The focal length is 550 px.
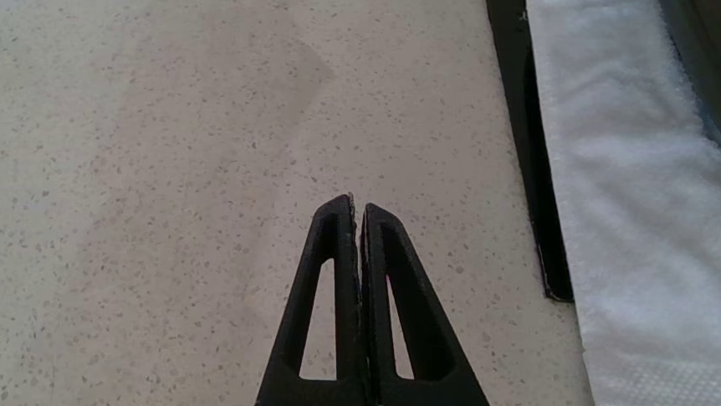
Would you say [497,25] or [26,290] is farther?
[497,25]

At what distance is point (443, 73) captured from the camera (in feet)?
1.232

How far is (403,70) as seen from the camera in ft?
1.230

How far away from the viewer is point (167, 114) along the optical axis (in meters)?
0.347

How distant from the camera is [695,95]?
358mm

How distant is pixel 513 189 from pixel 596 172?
4.7 cm

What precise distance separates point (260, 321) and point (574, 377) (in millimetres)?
167

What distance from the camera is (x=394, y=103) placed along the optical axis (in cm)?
36.1

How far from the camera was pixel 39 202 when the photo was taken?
0.310m

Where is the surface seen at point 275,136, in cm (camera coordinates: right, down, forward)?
(-5.4, -4.2, 34.4)

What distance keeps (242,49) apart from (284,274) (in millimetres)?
170

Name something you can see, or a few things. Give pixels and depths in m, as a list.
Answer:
- white cloth (648, 184): 0.330 m

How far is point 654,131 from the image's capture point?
346mm

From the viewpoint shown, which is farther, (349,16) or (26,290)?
(349,16)

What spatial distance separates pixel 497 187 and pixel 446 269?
0.205 ft

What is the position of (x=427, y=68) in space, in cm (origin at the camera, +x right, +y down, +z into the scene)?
(4.3, -8.9, 37.7)

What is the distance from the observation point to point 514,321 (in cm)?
30.0
